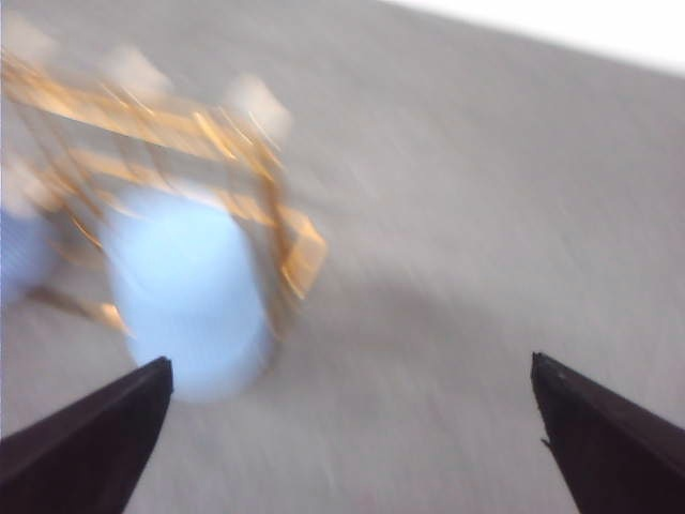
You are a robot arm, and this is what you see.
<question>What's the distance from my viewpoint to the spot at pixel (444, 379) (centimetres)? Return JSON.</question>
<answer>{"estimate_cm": 34.5}</answer>
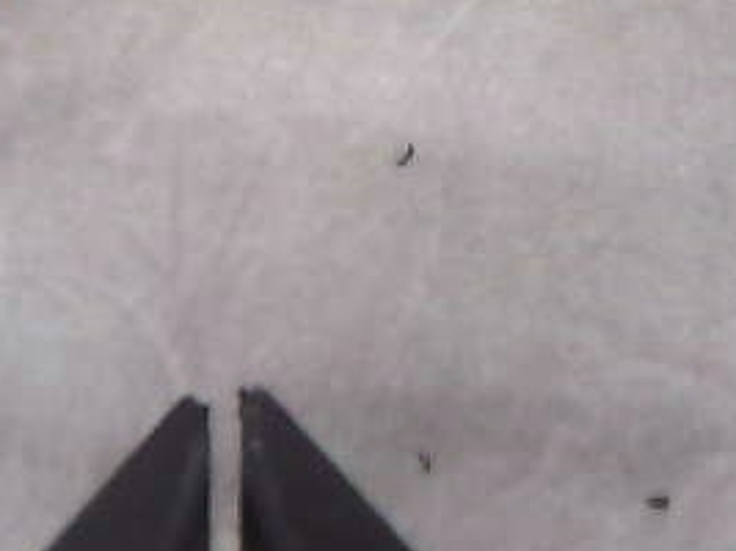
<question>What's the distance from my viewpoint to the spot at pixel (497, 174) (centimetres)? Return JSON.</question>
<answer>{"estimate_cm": 33.3}</answer>
